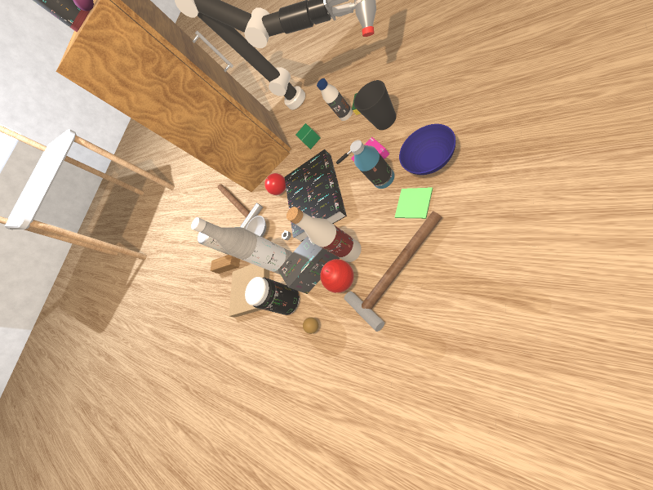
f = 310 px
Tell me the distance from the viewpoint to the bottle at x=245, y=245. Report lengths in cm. In camera coordinates, the bottle at x=245, y=245 has a depth of 75 cm.
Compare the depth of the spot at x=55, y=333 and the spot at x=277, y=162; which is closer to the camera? Looking at the spot at x=55, y=333 and the spot at x=277, y=162, what sits nearer the lens is the spot at x=277, y=162.
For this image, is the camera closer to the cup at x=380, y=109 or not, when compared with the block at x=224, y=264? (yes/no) Yes.
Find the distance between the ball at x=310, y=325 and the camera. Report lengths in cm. The range from the camera to the ball at x=310, y=325 is 74 cm.
